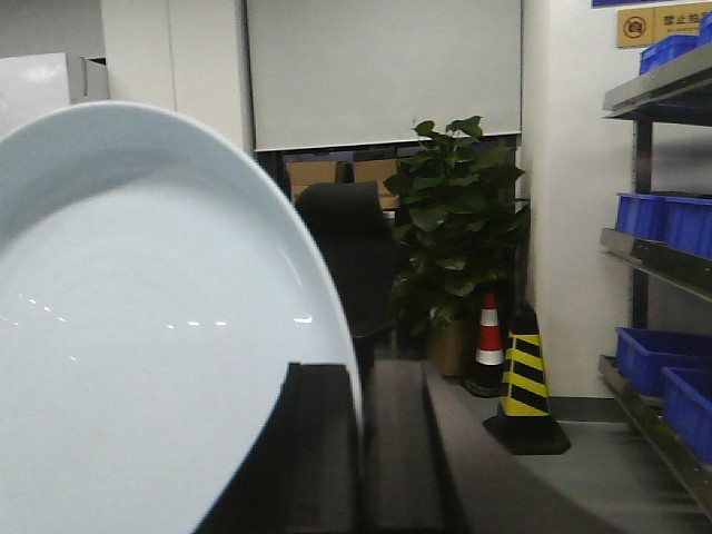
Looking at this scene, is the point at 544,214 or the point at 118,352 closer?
the point at 118,352

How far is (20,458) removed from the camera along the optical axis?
0.165 meters

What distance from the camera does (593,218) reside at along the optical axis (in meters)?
2.304

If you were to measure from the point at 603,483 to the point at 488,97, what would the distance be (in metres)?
2.005

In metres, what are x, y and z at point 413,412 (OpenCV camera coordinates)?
(0.009, 0.027, 0.090)

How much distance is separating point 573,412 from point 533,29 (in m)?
1.749

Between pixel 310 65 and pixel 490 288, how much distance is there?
5.592 feet

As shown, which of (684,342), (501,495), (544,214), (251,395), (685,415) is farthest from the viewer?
(544,214)

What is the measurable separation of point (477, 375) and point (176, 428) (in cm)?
271.6

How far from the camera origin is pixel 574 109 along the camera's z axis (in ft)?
7.469

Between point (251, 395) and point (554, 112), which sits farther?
point (554, 112)

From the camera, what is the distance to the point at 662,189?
88.67 inches

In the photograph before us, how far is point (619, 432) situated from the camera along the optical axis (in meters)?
2.266

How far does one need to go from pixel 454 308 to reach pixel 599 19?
54.96 inches

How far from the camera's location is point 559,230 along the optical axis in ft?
7.738

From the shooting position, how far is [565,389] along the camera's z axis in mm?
2426

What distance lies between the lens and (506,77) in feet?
9.935

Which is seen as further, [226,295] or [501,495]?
[226,295]

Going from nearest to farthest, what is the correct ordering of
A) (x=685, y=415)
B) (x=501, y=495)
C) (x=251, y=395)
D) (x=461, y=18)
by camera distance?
(x=501, y=495), (x=251, y=395), (x=685, y=415), (x=461, y=18)

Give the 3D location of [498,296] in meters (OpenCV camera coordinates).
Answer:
(0.712, 0.247, 2.787)

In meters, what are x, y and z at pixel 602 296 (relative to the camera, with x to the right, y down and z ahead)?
(1.020, 0.205, 2.321)

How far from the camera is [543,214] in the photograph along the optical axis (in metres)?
2.366

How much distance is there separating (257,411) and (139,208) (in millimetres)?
74
